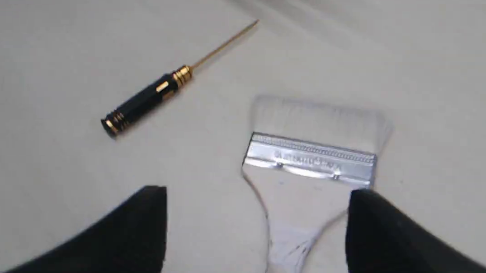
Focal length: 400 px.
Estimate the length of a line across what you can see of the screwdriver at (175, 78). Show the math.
Physical size ~ 17.3 cm
Endpoints: (105, 130), (257, 20)
Size in pixels = sqrt((257 - 105)**2 + (130 - 20)**2) = 188 px
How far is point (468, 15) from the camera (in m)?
0.36
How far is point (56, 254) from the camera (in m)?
0.08
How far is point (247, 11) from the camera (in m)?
0.40
